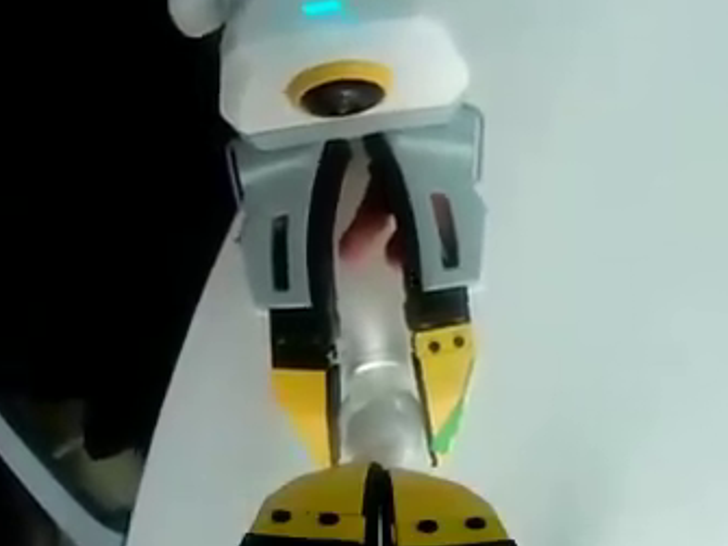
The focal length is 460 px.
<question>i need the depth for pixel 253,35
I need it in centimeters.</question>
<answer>About 9.4 cm from the camera.</answer>
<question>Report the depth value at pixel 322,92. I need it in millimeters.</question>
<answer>108 mm or so.</answer>
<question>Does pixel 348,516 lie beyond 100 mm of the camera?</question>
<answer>No.</answer>
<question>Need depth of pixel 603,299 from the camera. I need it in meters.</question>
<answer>Estimated at 0.225 m.</answer>
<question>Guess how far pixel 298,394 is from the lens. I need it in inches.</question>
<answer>Pixel 298,394 sits about 6.4 in away.</answer>
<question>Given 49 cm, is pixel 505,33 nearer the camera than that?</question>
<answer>Yes.</answer>
